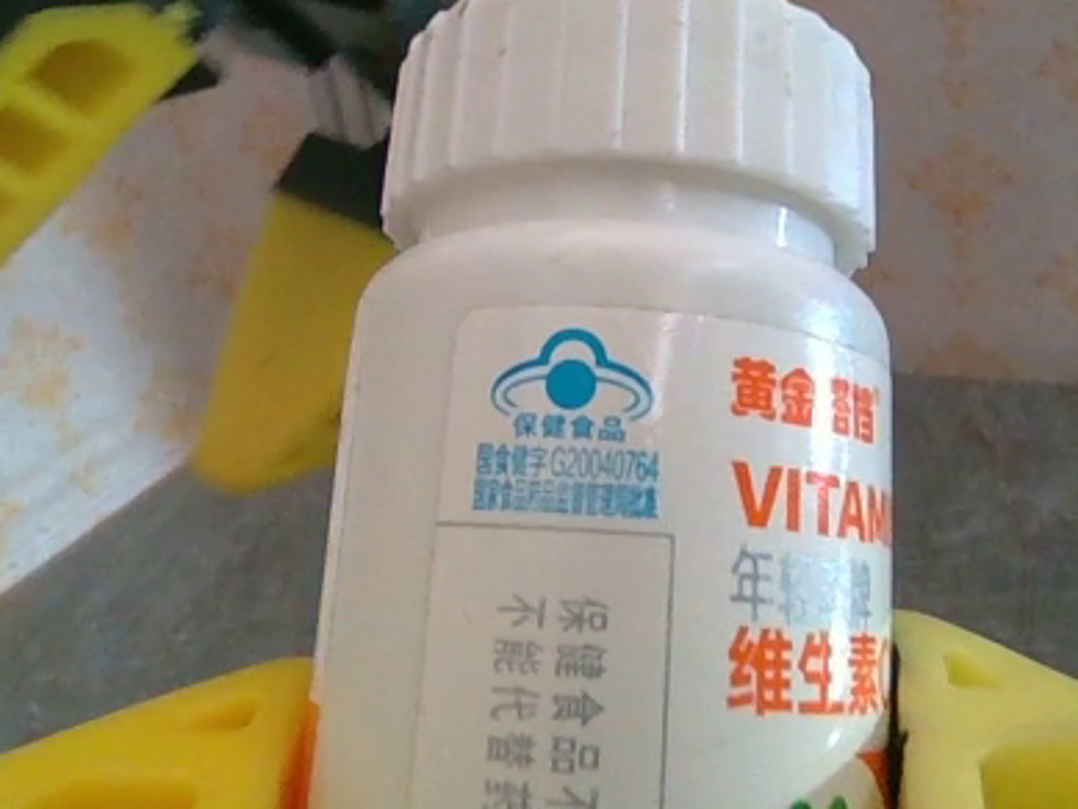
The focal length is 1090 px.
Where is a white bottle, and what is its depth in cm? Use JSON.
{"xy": [605, 646], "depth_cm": 6.3}
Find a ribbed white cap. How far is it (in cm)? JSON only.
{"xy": [616, 65], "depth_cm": 7.4}
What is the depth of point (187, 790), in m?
0.068
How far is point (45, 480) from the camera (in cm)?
58.3
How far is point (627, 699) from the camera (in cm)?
6.2
